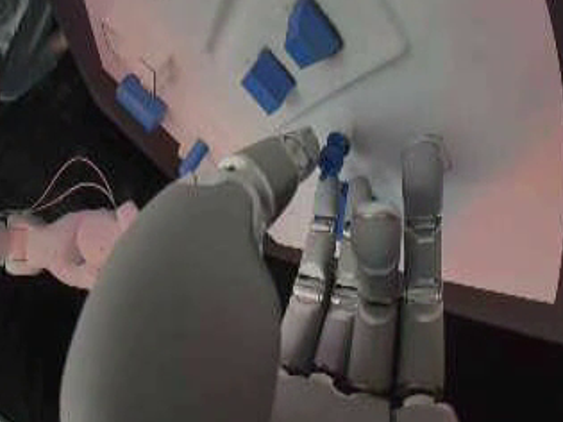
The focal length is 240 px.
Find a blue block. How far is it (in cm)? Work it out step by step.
Position in the image: (311, 36)
Edge pixels: (292, 13), (324, 58)
Size in pixels = √((324 − 292)² + (58 − 13)²) = 55 px
Physical size ≈ 1.8 cm
Distance = focal length × physical size / size in pixels = 240 × 1.8 / 55 = 7.9 cm
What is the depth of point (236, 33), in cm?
11.6
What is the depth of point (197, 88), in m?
0.19
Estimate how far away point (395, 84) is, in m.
0.09
